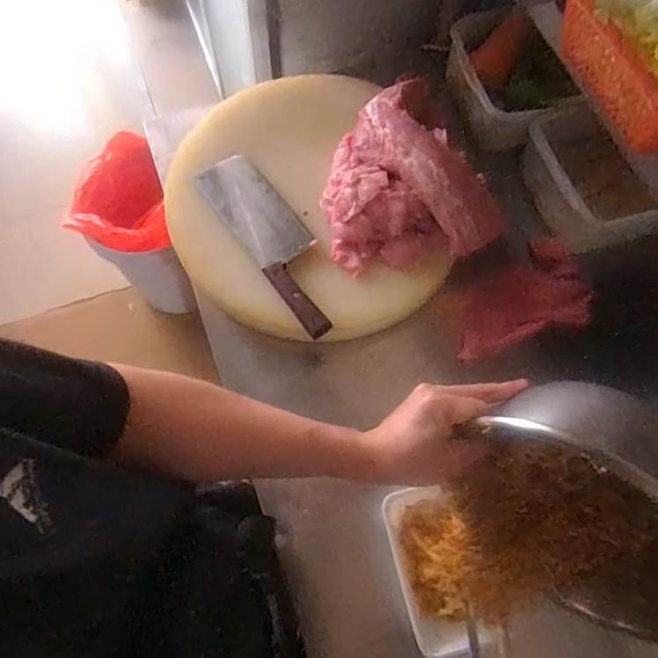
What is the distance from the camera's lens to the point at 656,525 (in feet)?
1.455

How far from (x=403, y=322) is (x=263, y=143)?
359 mm

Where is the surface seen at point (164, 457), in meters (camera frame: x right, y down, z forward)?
(-0.123, 0.096, 0.381)

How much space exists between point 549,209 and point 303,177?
1.237 feet

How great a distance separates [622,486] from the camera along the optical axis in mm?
453

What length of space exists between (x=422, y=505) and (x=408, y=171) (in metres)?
0.408

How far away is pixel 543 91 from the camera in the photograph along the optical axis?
705 millimetres

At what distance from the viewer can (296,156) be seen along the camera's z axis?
2.655ft

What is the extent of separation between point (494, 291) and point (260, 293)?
311mm

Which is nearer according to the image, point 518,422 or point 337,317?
point 518,422

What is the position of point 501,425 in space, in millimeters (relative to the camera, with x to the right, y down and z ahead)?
(130, 72, 382)

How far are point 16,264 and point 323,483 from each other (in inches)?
57.81

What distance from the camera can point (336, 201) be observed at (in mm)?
665

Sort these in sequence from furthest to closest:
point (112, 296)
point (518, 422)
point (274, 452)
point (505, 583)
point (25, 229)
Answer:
point (25, 229) > point (112, 296) > point (505, 583) > point (274, 452) > point (518, 422)

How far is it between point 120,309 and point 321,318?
1.076 meters

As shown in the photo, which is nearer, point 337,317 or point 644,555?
point 644,555

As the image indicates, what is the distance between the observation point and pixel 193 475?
1.309 feet

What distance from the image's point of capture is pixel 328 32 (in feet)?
2.860

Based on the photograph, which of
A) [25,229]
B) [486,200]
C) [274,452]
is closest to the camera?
[274,452]

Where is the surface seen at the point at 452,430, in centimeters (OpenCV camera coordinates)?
(10.3, 8.4, 42.3)

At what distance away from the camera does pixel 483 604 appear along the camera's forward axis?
0.468m

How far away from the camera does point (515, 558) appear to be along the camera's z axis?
47.0 centimetres

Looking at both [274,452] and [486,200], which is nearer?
[274,452]
